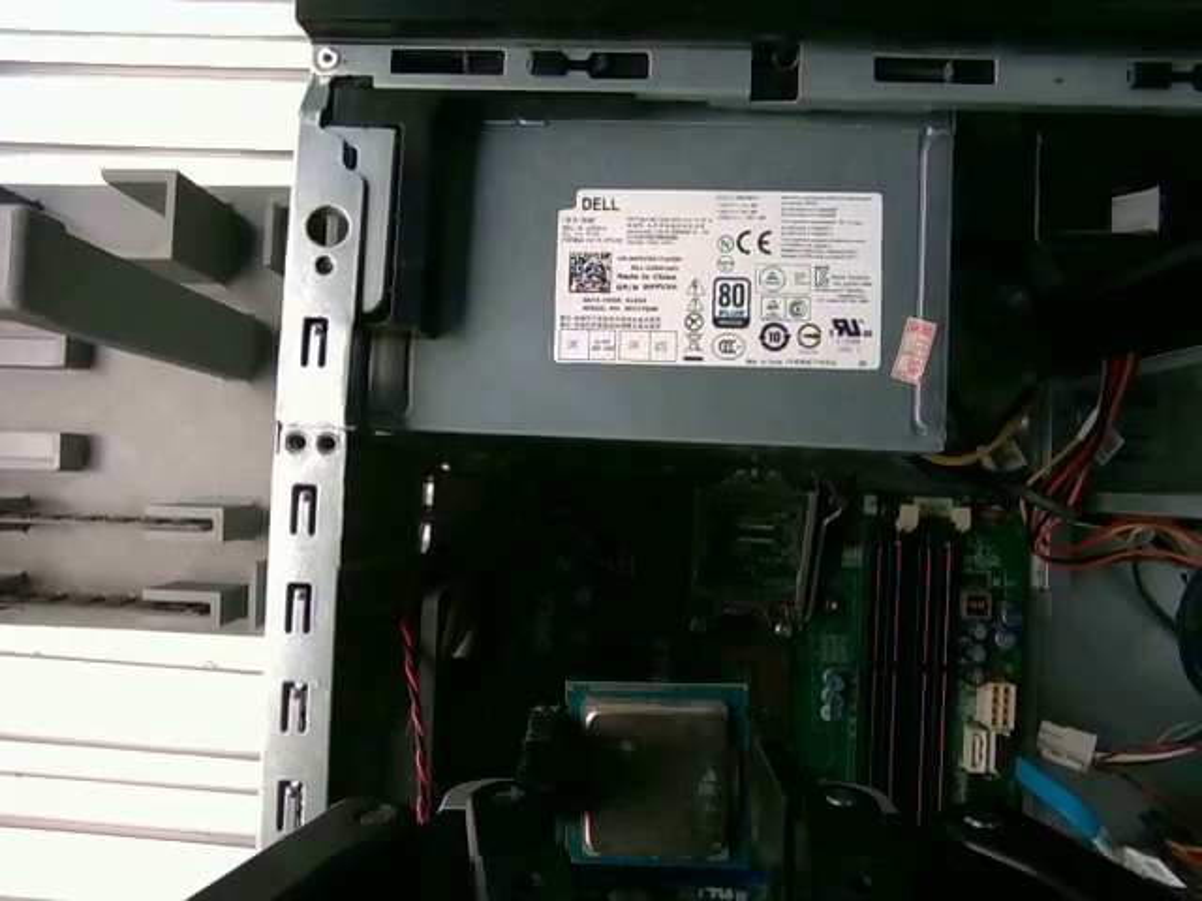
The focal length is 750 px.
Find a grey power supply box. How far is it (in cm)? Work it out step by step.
Position in the image: (710, 276)
Endpoints: (467, 270), (948, 285)
Apparent size = sqrt((948 - 467)**2 + (285 - 270)**2) = 481 px
Physical size ~ 11.5 cm
Distance = focal length * physical size / apparent size = 750 * 11.5 / 481 = 17.9 cm
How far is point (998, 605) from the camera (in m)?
0.307
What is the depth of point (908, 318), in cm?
17.6
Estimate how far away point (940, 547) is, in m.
0.307
